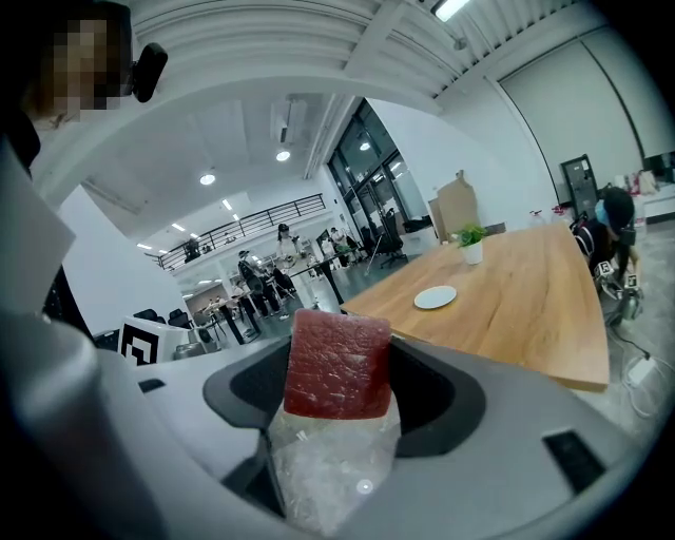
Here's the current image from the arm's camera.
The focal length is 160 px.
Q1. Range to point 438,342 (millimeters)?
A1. That's 333 mm.

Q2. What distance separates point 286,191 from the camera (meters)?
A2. Estimated at 6.250 m.

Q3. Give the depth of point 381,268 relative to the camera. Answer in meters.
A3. Approximately 3.688 m.

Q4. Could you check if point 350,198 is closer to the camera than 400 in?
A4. yes

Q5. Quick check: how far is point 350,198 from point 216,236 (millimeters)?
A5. It comes to 5555 mm.

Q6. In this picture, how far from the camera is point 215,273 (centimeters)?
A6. Somewhere near 542.7 cm.

